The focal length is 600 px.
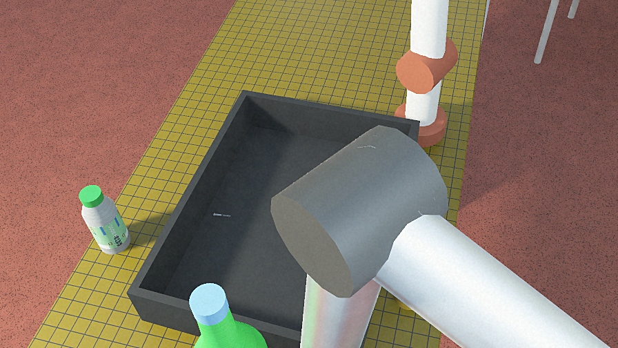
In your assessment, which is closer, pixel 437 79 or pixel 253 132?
pixel 437 79

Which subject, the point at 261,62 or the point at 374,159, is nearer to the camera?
the point at 374,159

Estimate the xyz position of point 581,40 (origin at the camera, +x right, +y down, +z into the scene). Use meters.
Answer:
(1.190, -0.582, 2.596)

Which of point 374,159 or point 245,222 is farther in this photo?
point 245,222

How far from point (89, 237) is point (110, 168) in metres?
0.316

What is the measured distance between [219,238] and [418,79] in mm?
382

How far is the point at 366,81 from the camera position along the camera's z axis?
3.644 ft

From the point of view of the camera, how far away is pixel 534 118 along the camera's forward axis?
2304mm

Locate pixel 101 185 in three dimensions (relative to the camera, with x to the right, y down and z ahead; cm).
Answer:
(-76.7, 4.2, 220.2)

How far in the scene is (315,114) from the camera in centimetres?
97.5

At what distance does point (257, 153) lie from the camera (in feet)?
3.289

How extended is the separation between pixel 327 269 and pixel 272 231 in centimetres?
60.0

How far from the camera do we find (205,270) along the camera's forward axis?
858mm

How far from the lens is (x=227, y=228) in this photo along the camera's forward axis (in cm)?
90.5

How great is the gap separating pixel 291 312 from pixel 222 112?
0.425 metres

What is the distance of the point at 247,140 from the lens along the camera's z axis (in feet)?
3.359

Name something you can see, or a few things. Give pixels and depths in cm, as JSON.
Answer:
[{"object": "bottle", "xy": [104, 220], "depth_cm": 83.1}]

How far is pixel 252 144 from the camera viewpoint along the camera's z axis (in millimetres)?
1017
